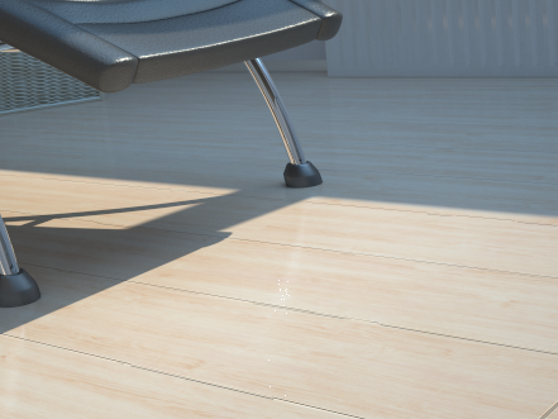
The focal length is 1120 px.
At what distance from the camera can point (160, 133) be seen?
2.98 meters

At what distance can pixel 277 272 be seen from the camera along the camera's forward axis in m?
1.70

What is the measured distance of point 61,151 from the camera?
9.36 ft

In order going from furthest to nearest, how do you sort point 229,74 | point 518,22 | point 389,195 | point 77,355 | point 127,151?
point 229,74, point 518,22, point 127,151, point 389,195, point 77,355

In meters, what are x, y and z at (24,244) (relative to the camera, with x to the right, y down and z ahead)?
(-0.45, 0.06, 1.97)

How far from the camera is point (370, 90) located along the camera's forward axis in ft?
11.1

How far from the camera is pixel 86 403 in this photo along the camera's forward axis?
1275mm

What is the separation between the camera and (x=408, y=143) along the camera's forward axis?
8.39 feet

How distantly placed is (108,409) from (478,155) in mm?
1319

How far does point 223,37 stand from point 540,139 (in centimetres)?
96

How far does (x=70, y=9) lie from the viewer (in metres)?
1.69

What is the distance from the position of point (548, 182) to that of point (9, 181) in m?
1.18

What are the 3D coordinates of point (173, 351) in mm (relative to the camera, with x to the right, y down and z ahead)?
(-132, 177, 1414)

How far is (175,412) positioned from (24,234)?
2.95 ft

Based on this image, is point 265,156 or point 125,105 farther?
point 125,105

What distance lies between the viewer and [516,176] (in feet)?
7.10

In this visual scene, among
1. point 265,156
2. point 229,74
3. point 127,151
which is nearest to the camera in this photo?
point 265,156

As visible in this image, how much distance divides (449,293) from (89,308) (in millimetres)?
503

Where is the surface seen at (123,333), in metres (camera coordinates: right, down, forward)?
(-0.21, 0.16, 1.49)

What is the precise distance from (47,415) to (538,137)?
155cm

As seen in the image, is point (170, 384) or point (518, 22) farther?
point (518, 22)

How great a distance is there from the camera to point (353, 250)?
1.78 meters

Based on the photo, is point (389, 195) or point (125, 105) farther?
point (125, 105)
